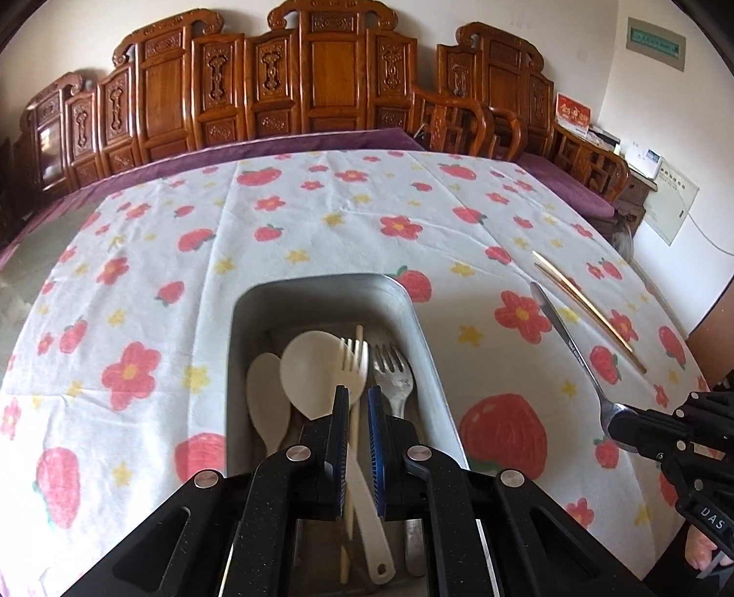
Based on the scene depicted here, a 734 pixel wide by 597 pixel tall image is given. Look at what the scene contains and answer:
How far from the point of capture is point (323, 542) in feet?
0.438

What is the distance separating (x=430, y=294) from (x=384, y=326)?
69 mm

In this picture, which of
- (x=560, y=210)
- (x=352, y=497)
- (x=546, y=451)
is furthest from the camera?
(x=560, y=210)

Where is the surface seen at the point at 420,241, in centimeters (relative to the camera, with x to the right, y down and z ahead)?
(6.4, -6.9, 35.4)

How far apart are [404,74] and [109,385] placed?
1.368 meters

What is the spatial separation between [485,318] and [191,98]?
1.291 metres

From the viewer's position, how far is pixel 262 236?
340 mm

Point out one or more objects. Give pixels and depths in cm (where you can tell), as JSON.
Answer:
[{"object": "smaller white spoon", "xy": [267, 399], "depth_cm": 18.7}, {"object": "table", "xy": [155, 243], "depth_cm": 32.9}, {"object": "thin pale chopstick", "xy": [356, 411]}, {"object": "large white spoon", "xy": [311, 374], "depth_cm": 19.3}, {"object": "metal tin", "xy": [421, 359], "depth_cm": 18.5}, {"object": "steel fork", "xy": [394, 379], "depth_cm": 20.2}]

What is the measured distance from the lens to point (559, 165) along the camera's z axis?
120.9cm

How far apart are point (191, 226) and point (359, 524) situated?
398mm

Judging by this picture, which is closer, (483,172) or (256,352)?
(256,352)

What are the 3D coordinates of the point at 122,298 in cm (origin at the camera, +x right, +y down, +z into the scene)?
(-27.5, -0.6, 25.6)

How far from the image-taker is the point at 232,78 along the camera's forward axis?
0.856 meters

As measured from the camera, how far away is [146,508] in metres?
0.125

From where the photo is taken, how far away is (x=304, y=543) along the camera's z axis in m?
0.132

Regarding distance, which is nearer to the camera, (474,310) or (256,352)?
(256,352)

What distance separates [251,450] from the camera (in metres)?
0.163

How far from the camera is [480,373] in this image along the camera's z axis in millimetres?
230
